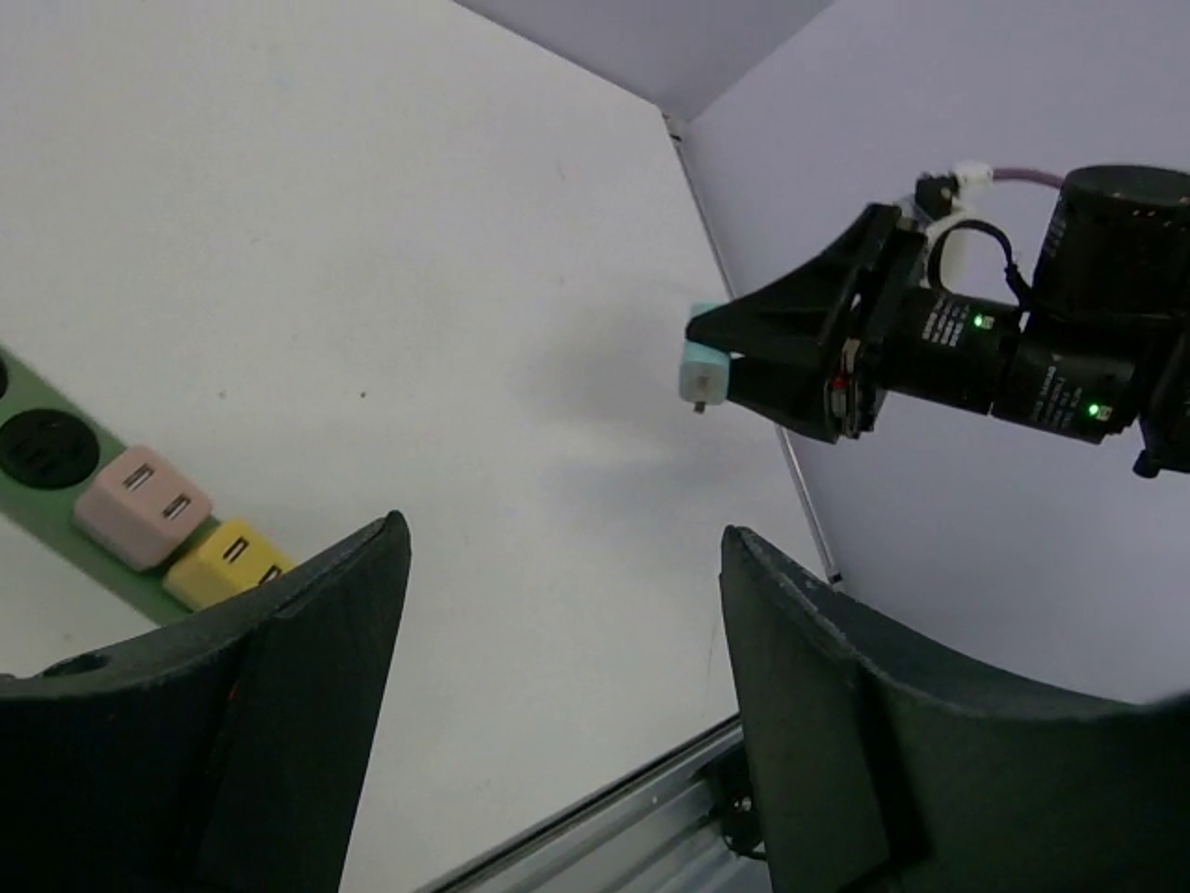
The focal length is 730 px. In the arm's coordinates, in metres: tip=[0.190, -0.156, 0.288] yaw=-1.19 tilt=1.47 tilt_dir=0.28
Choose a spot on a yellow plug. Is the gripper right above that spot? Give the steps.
Yellow plug: pixel (233, 559)
Going straight down, the gripper lands at: (148, 719)
Offset right in the picture ≈ -0.006 m, after correcting for the viewing angle (in raw pixels, the point is right of the landing spot)
Offset up in the picture ≈ 0.052 m
Picture right, in the arm's axes = (cos(yaw), sin(yaw)) = (cos(-1.19), sin(-1.19)) = (0.372, -0.928)
Picture up, in the arm's axes = (-sin(yaw), cos(yaw)) = (0.928, 0.372)
Move = offset right × picture right + offset up × picture up = -0.006 × (0.372, -0.928) + 0.052 × (0.928, 0.372) = (0.046, 0.025) m
Goal = tip + move = (0.190, -0.156) + (0.046, 0.025) = (0.236, -0.131) m
Distance to move = √(0.046² + 0.025²) = 0.052 m
Lined up (within 0.02 m)? 0.052 ≥ 0.02, so no
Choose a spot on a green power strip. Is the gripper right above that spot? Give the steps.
Green power strip: pixel (43, 512)
Going straight down, the gripper lands at: (148, 719)
Offset right in the picture ≈ -0.070 m
Offset up in the picture ≈ 0.069 m
Picture right, in the arm's axes = (cos(yaw), sin(yaw)) = (cos(-1.19), sin(-1.19)) = (0.372, -0.928)
Picture up, in the arm's axes = (-sin(yaw), cos(yaw)) = (0.928, 0.372)
Move = offset right × picture right + offset up × picture up = -0.070 × (0.372, -0.928) + 0.069 × (0.928, 0.372) = (0.038, 0.091) m
Goal = tip + move = (0.190, -0.156) + (0.038, 0.091) = (0.228, -0.065) m
Distance to move = √(0.038² + 0.091²) = 0.099 m
Lined up (within 0.02 m)? 0.099 ≥ 0.02, so no
